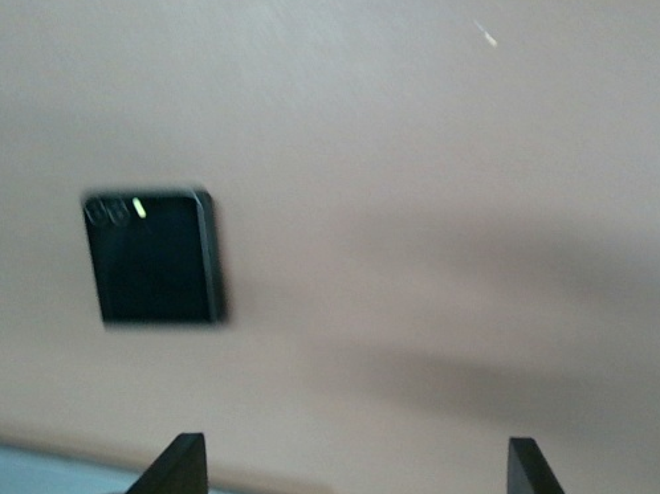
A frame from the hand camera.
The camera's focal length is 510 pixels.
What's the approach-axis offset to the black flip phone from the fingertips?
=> approximately 14.3 centimeters
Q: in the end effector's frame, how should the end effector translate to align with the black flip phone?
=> 13.0 centimeters left and 5.9 centimeters up
